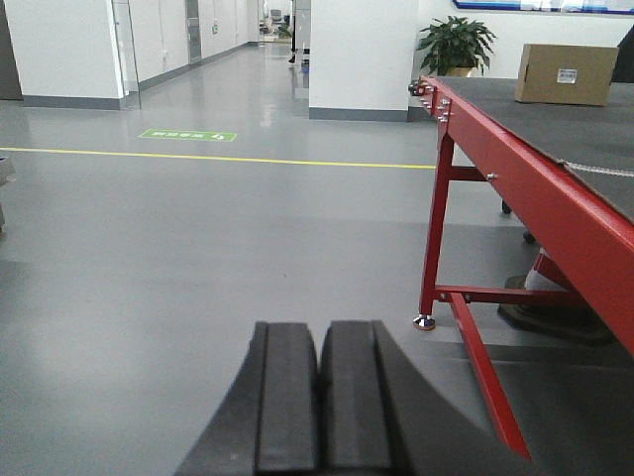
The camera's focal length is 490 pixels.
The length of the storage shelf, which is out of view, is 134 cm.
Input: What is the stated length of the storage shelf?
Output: The stated length of the storage shelf is 134 cm.
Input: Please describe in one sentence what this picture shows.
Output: The picture shows a spacious indoor area with a glossy grey floor, a red-framed table with a dark top on the right carrying a cardboard box, a green plant in the background, and dark gripper fingers at the bottom edge.
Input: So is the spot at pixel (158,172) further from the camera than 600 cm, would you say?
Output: No.
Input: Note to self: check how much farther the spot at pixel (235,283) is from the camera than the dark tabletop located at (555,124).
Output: About 77 cm further away.
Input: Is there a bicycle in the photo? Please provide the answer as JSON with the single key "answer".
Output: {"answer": "no"}
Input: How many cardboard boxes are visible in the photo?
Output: There is one cardboard box visible.
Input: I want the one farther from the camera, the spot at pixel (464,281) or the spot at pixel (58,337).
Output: The spot at pixel (464,281) lies farther out.
